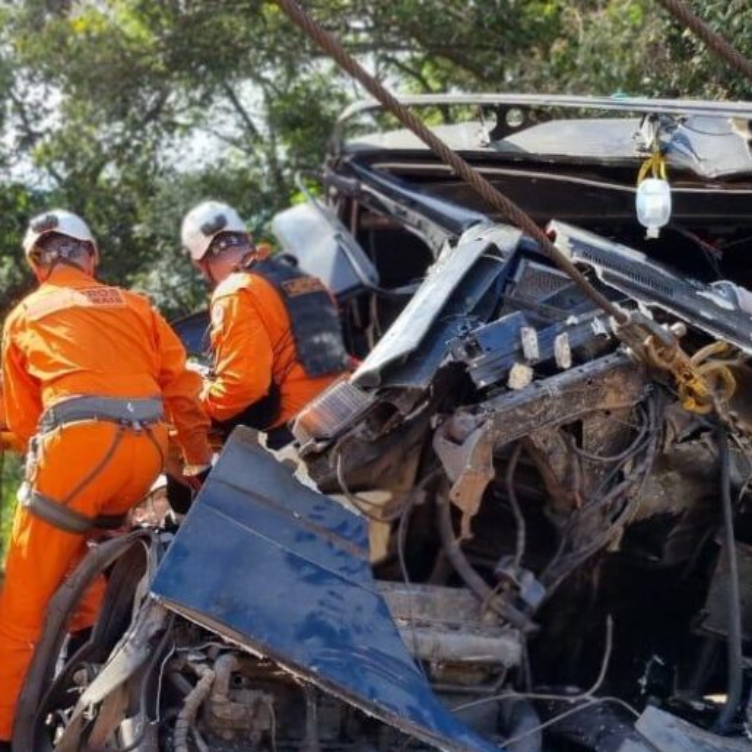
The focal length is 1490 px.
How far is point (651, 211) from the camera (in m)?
5.344
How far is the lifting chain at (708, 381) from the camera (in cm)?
452.3
